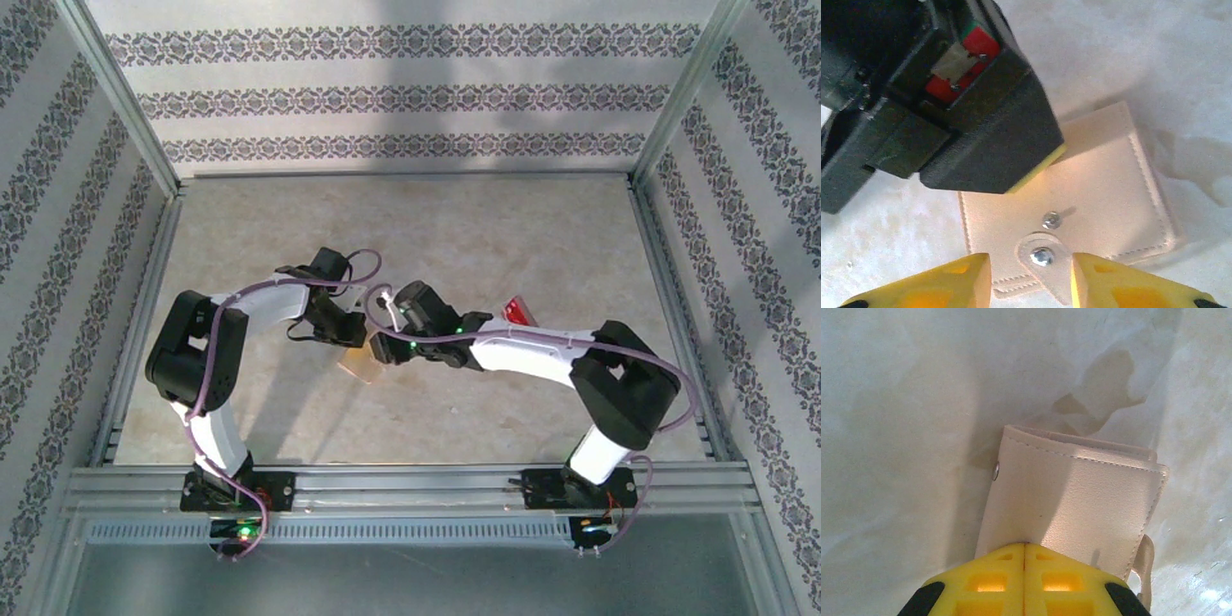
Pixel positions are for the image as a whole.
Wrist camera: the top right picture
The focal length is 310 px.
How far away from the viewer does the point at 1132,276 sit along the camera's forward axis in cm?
7.4

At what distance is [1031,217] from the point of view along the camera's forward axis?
0.172 meters

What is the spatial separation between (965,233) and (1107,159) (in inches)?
3.74

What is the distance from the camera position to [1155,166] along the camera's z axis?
15.6cm

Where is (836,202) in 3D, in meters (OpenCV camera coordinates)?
(-0.053, 0.013, 0.086)

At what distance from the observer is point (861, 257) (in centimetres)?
22.2

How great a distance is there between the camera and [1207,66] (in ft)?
0.508

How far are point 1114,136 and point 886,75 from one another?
0.392 ft

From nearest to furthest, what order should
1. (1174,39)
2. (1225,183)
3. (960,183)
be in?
(960,183)
(1225,183)
(1174,39)

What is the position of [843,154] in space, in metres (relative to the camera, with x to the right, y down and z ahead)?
(-0.044, 0.000, 0.075)

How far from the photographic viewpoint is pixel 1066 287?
15.7cm

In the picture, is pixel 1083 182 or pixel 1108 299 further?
pixel 1083 182

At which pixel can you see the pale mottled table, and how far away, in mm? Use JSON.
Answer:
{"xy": [1218, 54], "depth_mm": 154}

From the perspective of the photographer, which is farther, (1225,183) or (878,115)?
(1225,183)

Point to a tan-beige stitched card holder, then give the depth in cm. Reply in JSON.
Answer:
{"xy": [1096, 188], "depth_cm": 16.0}

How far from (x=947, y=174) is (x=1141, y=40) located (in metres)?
0.131

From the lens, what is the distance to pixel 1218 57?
154 mm

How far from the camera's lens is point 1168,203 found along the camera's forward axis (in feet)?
0.493

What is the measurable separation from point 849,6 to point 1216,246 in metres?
0.164
